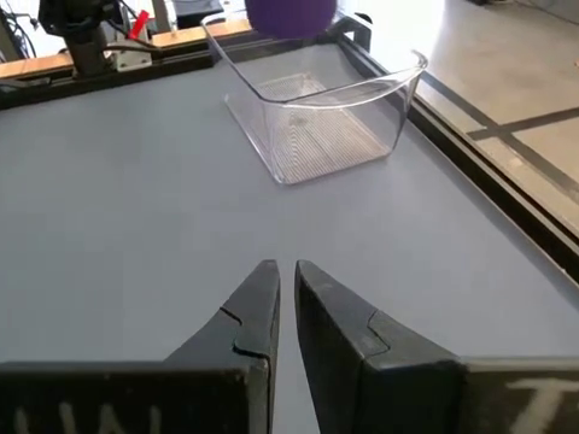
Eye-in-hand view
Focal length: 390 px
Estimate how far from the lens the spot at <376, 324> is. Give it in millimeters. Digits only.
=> 72
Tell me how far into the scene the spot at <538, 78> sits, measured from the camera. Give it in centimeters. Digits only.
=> 237.4
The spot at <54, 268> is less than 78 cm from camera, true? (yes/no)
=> yes
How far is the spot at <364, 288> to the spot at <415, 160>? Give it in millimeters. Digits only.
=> 190
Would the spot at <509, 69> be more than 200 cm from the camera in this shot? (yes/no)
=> yes
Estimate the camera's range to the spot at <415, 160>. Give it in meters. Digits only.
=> 0.453
